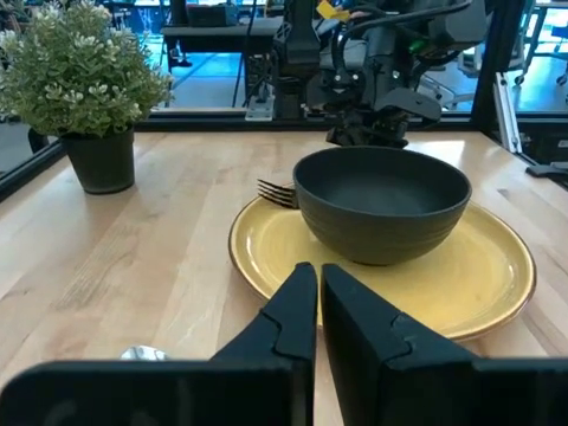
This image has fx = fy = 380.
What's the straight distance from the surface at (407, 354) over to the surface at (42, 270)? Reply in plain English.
roughly 38.9 cm
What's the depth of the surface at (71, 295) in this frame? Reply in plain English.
That's 32.7 cm.
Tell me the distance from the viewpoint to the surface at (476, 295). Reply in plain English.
The surface at (476, 295) sits about 31.4 cm away.
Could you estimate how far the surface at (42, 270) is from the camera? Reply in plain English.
The surface at (42, 270) sits about 35.7 cm away.
